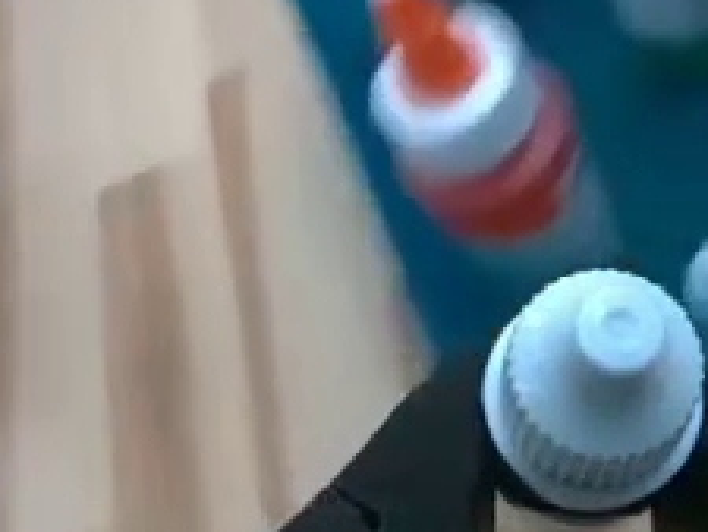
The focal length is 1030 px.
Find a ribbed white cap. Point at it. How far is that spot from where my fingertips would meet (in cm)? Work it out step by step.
Where the fingertips would meet: at (567, 395), depth ~ 10.9 cm
Ribbed white cap: at (523, 432), depth ~ 8.3 cm
Ahead = object depth - fingertip depth = 8.3 - 10.9 = -2.6 cm
Right of the fingertips ~ -0.6 cm
Down from the fingertips ~ -0.1 cm
Distance = sqrt(ahead**2 + right**2 + down**2) = sqrt((-2.6)**2 + (-0.6)**2 + (-0.1)**2) = 2.7 cm
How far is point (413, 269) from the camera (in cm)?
20.7
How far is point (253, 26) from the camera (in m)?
0.34
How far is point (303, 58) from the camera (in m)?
0.33
